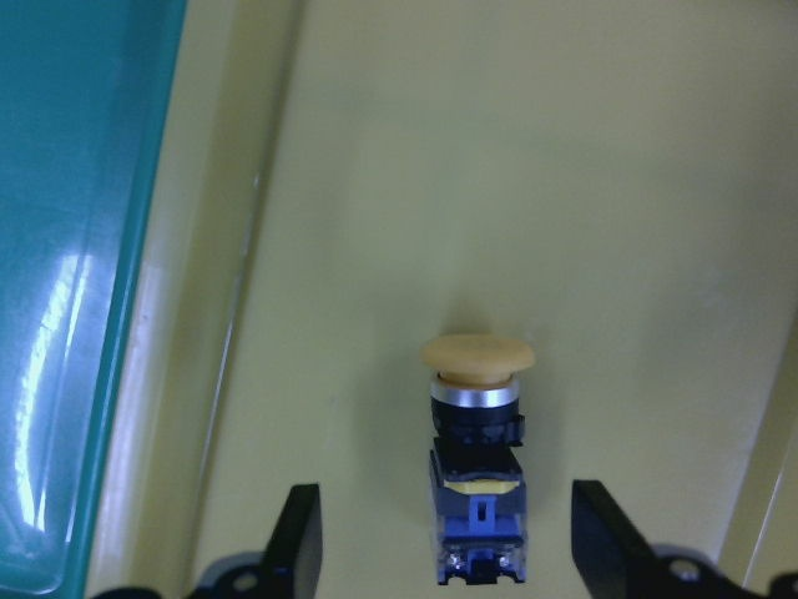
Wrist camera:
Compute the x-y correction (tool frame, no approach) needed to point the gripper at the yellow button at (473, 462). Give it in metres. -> I'd say 0.010 metres right and 0.006 metres up.
